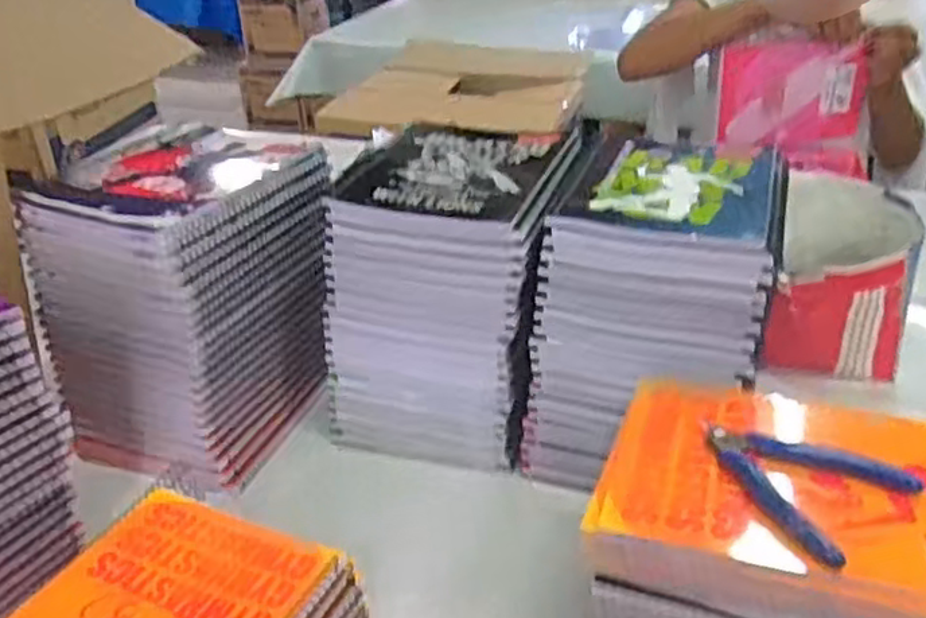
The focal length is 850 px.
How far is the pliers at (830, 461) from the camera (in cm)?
49.2
